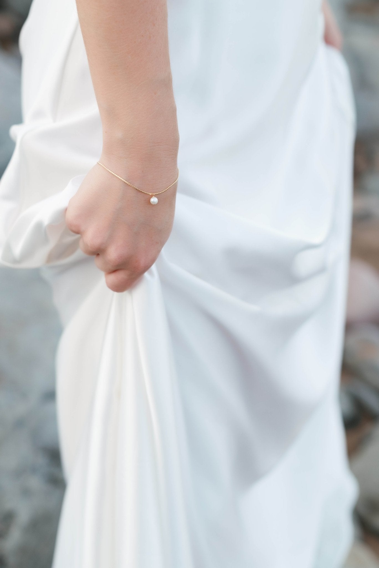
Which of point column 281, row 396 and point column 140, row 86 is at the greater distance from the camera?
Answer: point column 281, row 396
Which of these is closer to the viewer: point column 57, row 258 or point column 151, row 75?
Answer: point column 151, row 75
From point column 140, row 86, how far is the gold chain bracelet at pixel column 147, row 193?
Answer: 7.4 cm
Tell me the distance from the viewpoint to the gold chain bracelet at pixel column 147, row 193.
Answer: 59.5 cm
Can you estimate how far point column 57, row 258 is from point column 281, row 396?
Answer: 25.2 cm
